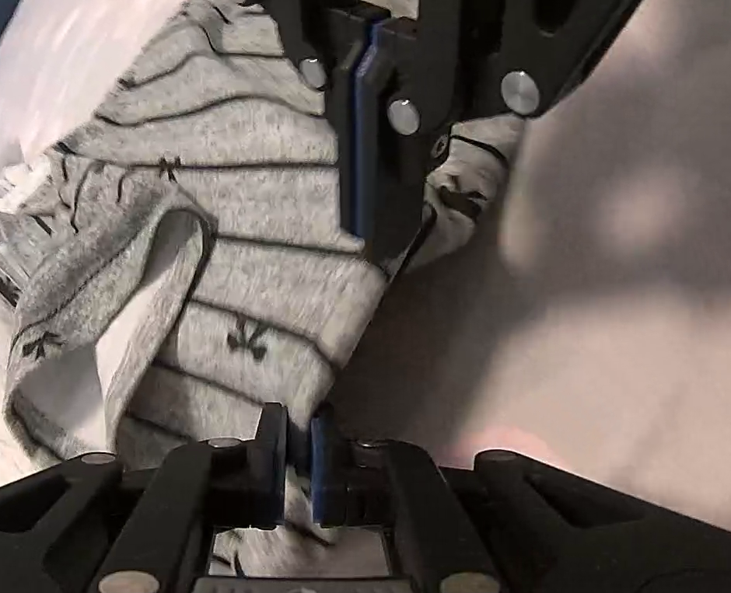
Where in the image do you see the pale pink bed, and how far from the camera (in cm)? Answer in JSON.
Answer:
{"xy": [686, 266], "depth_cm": 15.6}

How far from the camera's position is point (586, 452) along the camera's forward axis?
6.43 inches

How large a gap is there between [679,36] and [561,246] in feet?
0.291

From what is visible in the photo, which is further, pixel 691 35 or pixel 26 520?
pixel 691 35

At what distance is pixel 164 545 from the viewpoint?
6.7 centimetres

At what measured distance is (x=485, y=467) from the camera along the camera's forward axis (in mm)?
96

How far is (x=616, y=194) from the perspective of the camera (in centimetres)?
17.6

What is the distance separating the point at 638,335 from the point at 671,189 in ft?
0.154

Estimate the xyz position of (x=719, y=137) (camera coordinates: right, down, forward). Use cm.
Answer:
(11.4, -4.9, 15.5)

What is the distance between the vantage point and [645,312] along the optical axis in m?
0.162

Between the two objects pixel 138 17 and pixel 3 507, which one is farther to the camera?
pixel 138 17

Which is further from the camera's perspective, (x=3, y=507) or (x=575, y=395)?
(x=575, y=395)

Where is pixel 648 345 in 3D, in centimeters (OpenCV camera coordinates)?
(8.5, 1.5, 15.9)

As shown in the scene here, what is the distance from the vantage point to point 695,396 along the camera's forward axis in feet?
0.480

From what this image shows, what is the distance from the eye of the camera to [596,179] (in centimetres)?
18.1

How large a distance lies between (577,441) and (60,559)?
0.147m

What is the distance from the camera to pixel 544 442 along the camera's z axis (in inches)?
6.79

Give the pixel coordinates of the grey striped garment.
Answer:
[236, 228]

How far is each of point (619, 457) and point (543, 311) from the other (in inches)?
2.10
